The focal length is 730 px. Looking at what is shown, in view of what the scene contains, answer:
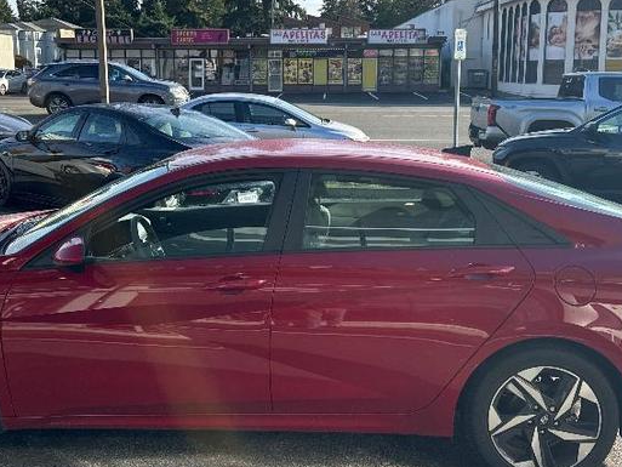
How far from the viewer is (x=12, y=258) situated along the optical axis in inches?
128

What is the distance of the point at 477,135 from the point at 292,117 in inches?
168

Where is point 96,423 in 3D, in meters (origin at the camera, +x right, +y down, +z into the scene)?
(-0.99, 0.88, 3.37)

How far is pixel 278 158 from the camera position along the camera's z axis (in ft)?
11.2

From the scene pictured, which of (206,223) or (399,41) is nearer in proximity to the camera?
(206,223)

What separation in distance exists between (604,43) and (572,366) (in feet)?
118

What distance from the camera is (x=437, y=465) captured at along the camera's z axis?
3.57 meters

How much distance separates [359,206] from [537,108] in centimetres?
1108

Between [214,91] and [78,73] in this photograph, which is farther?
[214,91]

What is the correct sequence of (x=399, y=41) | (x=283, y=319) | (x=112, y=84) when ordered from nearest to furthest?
(x=283, y=319), (x=112, y=84), (x=399, y=41)

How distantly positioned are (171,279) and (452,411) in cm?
138

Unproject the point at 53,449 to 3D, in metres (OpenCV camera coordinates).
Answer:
(-1.26, 1.05, 3.56)

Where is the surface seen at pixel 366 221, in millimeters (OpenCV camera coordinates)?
(255, -58, 3372)

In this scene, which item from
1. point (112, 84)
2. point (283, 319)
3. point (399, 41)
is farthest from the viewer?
point (399, 41)

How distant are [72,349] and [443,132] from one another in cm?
1932

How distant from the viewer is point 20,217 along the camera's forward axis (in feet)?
13.9

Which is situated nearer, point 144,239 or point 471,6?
point 144,239

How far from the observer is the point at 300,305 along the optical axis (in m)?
3.18

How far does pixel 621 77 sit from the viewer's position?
46.1 feet

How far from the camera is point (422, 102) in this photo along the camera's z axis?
1443 inches

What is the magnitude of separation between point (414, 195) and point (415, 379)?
818 mm

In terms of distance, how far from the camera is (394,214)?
11.0ft

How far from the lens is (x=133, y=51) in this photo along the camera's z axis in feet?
138
